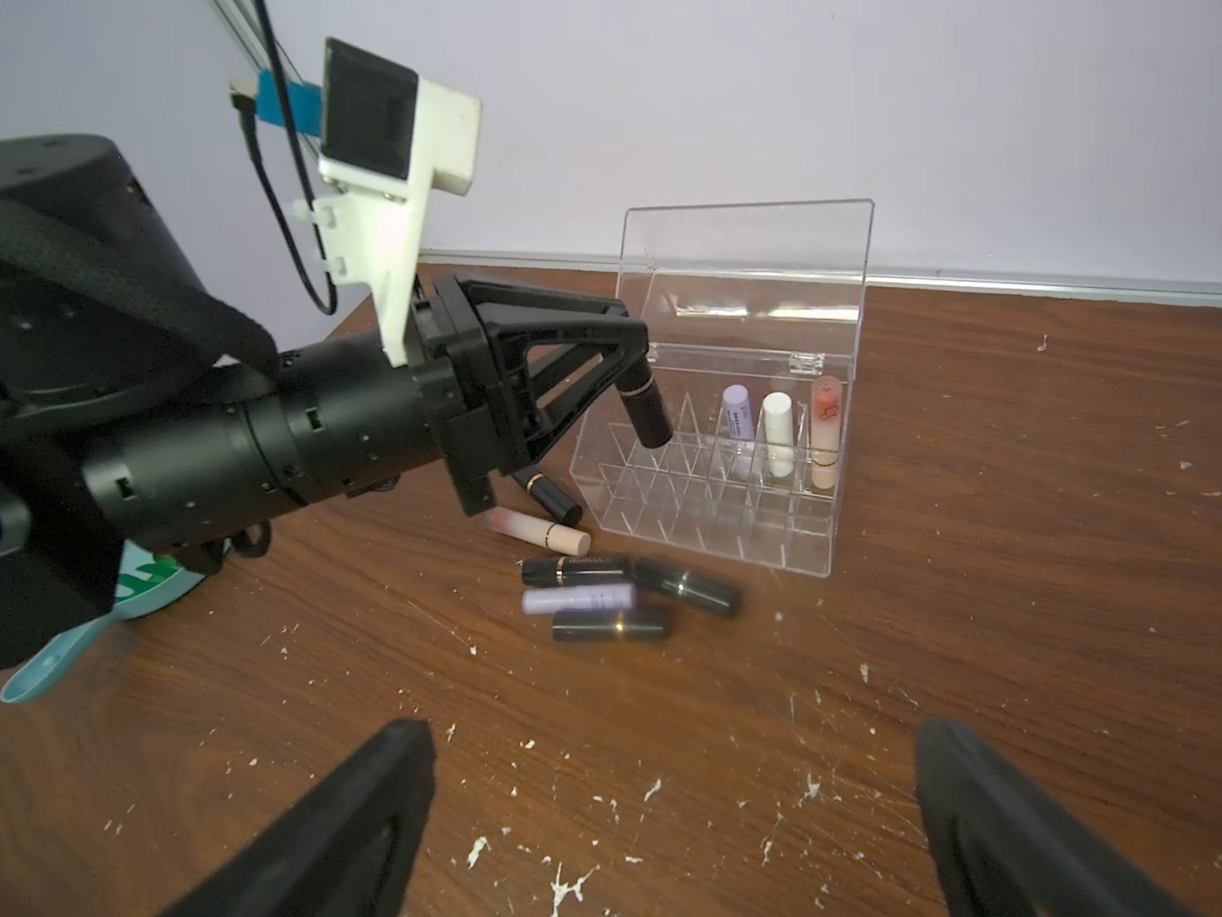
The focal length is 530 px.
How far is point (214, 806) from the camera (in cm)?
36.4
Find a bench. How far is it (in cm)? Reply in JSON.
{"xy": [1099, 626], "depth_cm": 31.4}
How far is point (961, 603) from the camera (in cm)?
33.8
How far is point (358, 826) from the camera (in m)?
0.075
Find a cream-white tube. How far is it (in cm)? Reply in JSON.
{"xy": [778, 434], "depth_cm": 36.8}
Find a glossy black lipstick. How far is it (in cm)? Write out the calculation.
Pixel: (645, 411)
Edges: (630, 368), (661, 447)
Apparent size = √((661 − 630)² + (447 − 368)²) = 85 px
Actual size ≈ 4.5 cm
Distance = focal length × actual size / apparent size = 530 × 4.5 / 85 = 28.1 cm
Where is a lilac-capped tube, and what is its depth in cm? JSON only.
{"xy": [736, 411], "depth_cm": 37.2}
